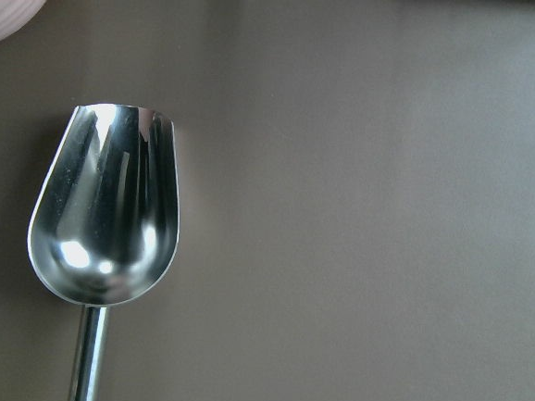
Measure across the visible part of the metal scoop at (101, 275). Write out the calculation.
Physical span ≈ 8.1 cm
Opposite edges: (28, 249), (146, 291)
Apparent span = √((146 - 28)² + (291 - 249)²) = 125 px
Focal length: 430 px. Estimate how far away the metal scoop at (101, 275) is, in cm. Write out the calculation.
Distance from the camera = focal length · physical span / apparent span = 430 · 8.1 / 125 = 27.9 cm
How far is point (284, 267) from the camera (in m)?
0.34
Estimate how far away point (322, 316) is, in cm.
34.1
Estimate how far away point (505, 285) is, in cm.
35.5
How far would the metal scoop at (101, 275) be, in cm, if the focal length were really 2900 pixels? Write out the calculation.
Distance from the camera = focal length · physical span / apparent span = 2900 · 8.1 / 125 = 187.9 cm
